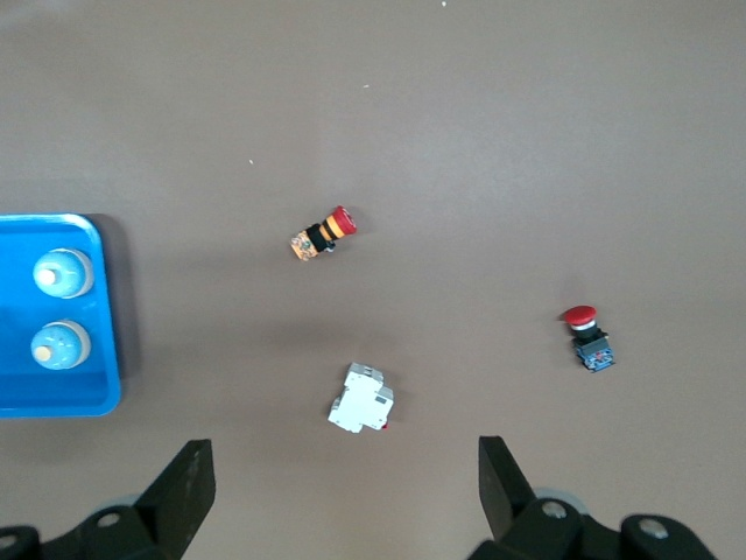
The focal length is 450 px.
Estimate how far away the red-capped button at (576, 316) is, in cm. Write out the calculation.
Real size ≈ 3.8 cm
Edge pixels: (565, 320), (596, 310)
Size in pixels = √((596 - 565)² + (320 - 310)²) = 33 px
Distance = focal length · real size / size in pixels = 450 · 3.8 / 33 = 51.8 cm
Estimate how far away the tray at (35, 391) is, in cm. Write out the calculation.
Real size ≈ 26.1 cm
Edge pixels: (56, 215), (60, 416)
Size in pixels = √((60 - 56)² + (416 - 215)²) = 201 px
Distance = focal length · real size / size in pixels = 450 · 26.1 / 201 = 58.4 cm
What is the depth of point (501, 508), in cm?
12.1
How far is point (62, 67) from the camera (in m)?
0.544
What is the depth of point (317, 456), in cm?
62.3
